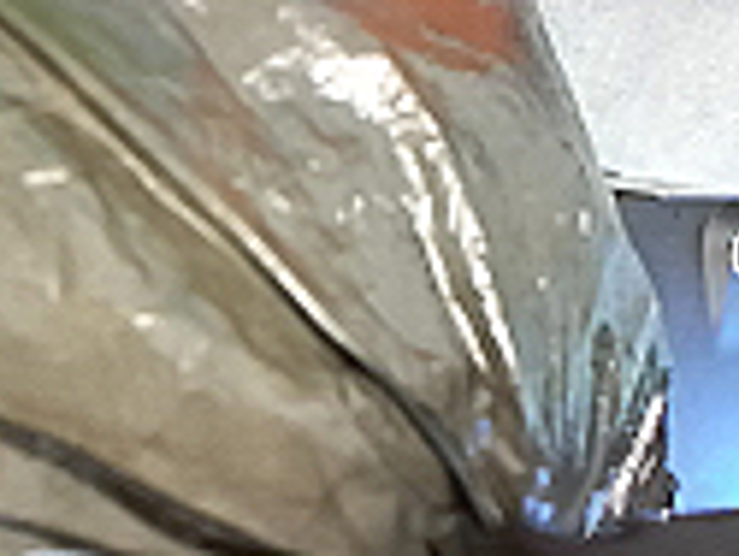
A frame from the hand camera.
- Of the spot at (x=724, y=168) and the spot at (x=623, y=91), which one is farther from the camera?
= spot at (x=724, y=168)
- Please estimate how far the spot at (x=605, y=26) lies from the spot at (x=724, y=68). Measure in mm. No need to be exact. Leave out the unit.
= 278
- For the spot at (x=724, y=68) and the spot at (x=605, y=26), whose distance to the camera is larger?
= spot at (x=724, y=68)
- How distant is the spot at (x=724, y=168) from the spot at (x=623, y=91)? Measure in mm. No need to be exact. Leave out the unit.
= 282
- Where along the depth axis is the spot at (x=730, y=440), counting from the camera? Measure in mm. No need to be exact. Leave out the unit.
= 567
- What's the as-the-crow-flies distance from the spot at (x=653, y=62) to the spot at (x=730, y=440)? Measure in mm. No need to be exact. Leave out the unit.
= 596
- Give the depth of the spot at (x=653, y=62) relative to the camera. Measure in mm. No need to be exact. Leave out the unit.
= 872
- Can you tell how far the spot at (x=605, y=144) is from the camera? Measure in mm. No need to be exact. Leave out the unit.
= 853
